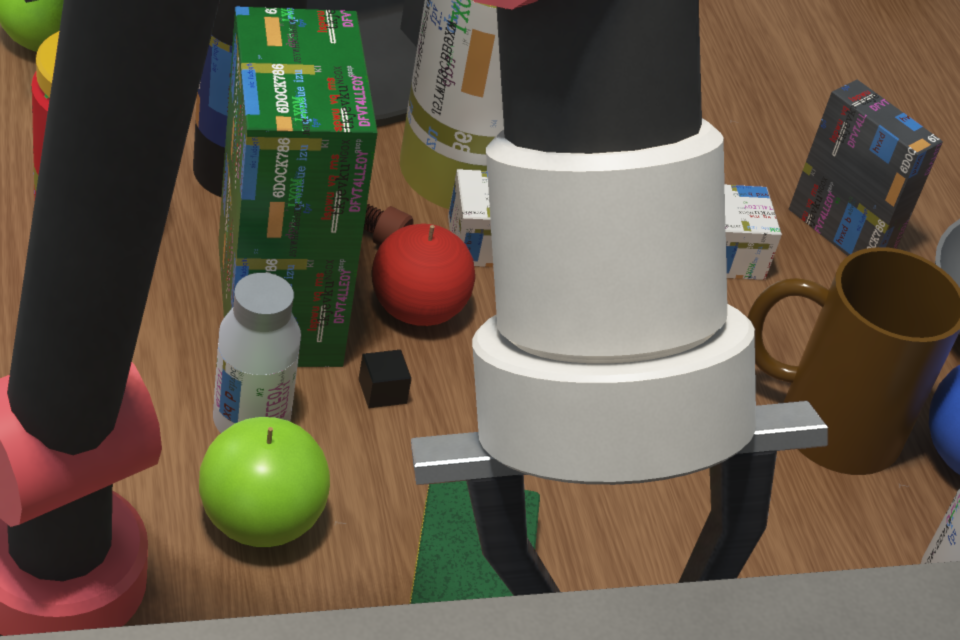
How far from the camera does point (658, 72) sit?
422 mm

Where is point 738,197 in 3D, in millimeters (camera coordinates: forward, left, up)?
(1121, -161, 76)

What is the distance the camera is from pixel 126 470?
0.807 metres

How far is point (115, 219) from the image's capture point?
644mm

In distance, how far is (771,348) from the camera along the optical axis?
1088 mm

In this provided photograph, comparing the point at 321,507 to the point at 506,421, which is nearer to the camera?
the point at 506,421

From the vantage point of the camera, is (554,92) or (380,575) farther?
(380,575)

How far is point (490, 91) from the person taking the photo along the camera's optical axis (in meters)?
1.064

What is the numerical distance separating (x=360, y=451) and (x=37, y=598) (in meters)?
0.207

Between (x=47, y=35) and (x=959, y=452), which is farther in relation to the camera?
(x=47, y=35)

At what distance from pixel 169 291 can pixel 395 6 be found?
1.051 feet

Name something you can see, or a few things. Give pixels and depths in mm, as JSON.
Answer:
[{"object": "mug", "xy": [864, 358], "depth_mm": 964}, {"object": "block", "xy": [384, 378], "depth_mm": 990}]

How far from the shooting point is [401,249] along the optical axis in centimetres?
102.2

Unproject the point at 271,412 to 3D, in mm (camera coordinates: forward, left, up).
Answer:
(955, 111, -49)

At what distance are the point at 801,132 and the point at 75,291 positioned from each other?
2.261 ft

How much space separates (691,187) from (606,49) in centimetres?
3.9

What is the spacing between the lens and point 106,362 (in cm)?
72.7

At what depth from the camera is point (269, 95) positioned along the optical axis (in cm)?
90.8
